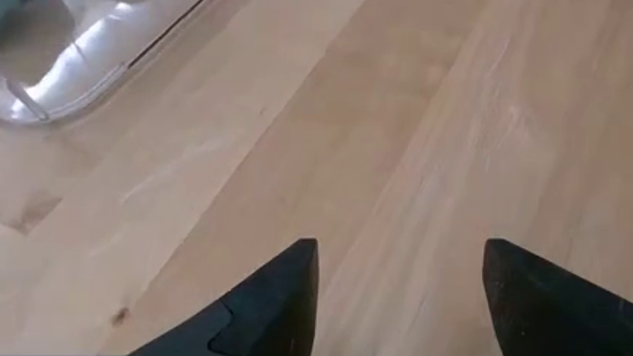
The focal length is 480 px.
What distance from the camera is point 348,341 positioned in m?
0.126

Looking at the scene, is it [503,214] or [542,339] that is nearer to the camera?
[542,339]

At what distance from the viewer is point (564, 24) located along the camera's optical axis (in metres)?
0.183

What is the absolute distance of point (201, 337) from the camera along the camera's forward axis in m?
0.066

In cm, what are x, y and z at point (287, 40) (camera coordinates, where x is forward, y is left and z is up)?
(19.4, 1.1, 5.5)

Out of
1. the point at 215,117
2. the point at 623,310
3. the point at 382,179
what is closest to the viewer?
the point at 623,310

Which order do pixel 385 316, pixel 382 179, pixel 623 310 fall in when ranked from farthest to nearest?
pixel 382 179
pixel 385 316
pixel 623 310

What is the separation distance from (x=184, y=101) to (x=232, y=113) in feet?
0.067

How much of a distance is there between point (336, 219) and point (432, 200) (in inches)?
1.19

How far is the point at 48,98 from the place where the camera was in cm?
18.9

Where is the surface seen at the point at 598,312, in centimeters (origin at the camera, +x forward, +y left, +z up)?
(6.6, -4.1, -2.0)

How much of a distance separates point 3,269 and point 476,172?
5.83 inches

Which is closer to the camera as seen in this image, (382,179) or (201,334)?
(201,334)

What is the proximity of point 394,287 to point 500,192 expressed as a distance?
0.046m

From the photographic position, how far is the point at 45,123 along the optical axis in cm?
18.3

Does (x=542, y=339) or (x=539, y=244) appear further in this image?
(x=539, y=244)

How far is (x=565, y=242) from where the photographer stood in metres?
0.133

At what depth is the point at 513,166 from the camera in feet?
0.490

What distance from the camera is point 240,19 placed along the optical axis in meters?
0.204

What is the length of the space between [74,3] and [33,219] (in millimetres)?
111

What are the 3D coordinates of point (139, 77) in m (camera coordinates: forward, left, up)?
(0.191, 0.068, 0.039)

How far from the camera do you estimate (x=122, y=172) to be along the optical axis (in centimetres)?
16.6

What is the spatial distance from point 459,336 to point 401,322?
15 millimetres
